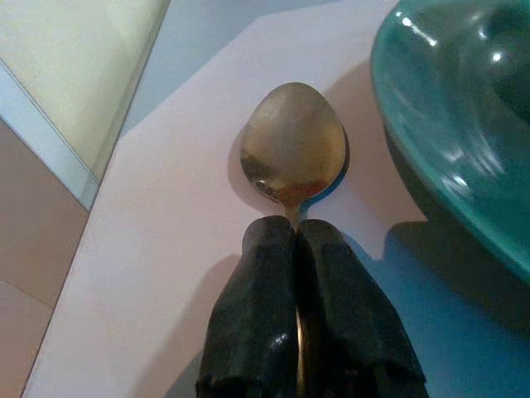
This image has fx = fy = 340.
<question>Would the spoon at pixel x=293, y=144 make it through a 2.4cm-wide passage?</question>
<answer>no</answer>
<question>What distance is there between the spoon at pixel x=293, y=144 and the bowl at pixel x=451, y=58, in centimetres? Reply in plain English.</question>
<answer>The direct distance between the spoon at pixel x=293, y=144 and the bowl at pixel x=451, y=58 works out to 6.9cm.</answer>
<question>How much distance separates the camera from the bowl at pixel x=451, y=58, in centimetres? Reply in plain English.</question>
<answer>Looking through the camera, the bowl at pixel x=451, y=58 is about 12.8cm away.</answer>
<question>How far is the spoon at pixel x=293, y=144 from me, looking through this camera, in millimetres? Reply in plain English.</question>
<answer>From where the picture was taken, the spoon at pixel x=293, y=144 is about 127mm away.</answer>
